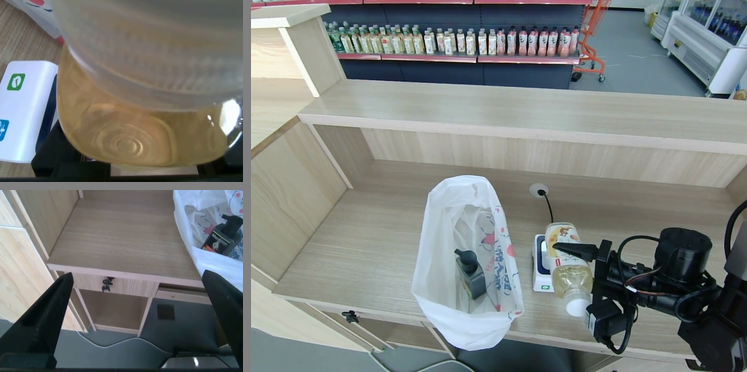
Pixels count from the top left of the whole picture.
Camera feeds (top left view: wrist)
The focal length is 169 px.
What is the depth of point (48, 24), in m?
0.183
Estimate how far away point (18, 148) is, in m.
0.132
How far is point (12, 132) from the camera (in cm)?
13.7
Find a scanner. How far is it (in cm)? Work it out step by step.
Position in the image: (16, 115)
Opposite edges: (5, 161), (44, 60)
Size in pixels = sqrt((44 - 5)**2 + (161 - 60)**2) = 108 px
Actual size ~ 9.1 cm
Depth = focal length * actual size / size in pixels = 169 * 9.1 / 108 = 14.2 cm
